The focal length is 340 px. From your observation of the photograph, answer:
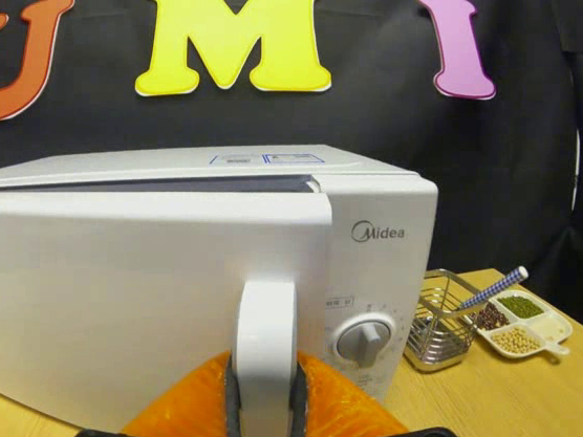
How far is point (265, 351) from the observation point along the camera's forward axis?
112 millimetres

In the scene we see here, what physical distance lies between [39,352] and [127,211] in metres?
0.14

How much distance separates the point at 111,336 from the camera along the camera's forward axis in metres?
0.14

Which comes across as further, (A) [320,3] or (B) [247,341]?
(A) [320,3]

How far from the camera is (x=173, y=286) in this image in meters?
0.13

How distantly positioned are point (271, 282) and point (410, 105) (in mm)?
577

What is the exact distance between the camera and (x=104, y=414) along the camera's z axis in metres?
0.17

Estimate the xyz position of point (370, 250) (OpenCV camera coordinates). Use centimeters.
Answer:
(4.4, 2.0, 18.1)

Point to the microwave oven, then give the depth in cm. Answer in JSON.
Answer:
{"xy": [170, 271], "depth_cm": 13.1}

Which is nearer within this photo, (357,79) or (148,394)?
(148,394)

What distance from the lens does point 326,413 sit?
0.09 metres

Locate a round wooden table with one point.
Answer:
[547, 419]

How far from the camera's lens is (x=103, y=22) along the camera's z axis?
44.2cm

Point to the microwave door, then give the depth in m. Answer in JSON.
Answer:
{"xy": [107, 304], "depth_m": 0.137}

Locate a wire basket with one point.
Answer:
(443, 323)

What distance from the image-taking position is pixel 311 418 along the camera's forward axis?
8.7cm

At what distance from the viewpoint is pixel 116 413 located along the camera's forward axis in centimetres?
16.4

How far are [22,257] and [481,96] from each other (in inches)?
30.91

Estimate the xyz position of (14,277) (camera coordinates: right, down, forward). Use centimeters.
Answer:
(-14.8, 3.7, 13.2)

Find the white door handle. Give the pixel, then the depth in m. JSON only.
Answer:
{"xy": [264, 355], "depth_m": 0.111}

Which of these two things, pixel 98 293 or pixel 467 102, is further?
pixel 467 102

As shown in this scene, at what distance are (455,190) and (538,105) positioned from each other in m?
0.36
